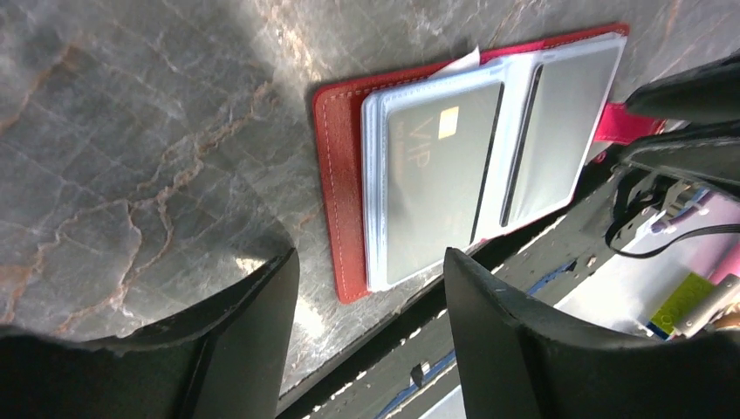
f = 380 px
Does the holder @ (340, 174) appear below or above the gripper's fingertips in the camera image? above
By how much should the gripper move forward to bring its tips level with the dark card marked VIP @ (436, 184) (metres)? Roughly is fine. 0.03m
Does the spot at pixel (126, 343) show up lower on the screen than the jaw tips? yes
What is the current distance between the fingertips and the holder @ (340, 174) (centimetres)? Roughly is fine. 4cm
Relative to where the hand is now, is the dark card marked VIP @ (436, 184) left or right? right
